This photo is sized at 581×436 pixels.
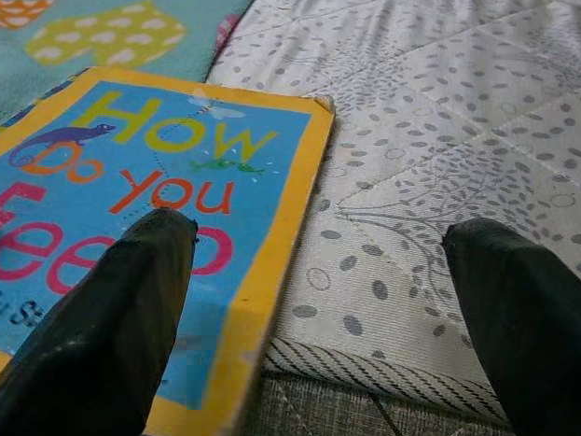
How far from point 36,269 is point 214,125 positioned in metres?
0.11

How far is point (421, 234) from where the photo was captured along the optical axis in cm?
16.0

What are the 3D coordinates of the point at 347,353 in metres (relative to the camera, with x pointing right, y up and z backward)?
(0.019, -0.045, -0.126)

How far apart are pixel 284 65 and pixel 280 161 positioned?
0.370 feet

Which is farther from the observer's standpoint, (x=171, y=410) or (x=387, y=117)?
(x=387, y=117)

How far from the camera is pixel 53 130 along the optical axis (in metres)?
0.20

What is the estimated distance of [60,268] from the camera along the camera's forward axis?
0.14 metres

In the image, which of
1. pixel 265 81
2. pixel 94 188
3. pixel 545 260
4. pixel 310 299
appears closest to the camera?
pixel 545 260

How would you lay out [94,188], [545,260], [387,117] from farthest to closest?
[387,117] > [94,188] > [545,260]

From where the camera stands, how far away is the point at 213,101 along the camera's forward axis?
8.80 inches

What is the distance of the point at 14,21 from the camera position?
1.080 ft

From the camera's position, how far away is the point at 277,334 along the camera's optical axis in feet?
0.43

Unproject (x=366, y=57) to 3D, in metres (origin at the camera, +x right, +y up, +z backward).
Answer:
(0.054, 0.114, -0.269)

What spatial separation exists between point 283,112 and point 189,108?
0.05 meters

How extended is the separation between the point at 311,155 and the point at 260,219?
50mm

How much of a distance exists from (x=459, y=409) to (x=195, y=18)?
0.33 metres

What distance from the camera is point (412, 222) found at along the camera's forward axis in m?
0.16

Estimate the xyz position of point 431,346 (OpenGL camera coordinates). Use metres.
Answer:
(0.047, -0.043, -0.127)

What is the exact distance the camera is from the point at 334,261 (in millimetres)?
153

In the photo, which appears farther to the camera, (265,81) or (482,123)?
(265,81)

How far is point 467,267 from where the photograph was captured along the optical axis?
110 millimetres

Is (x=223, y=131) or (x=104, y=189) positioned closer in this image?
(x=104, y=189)
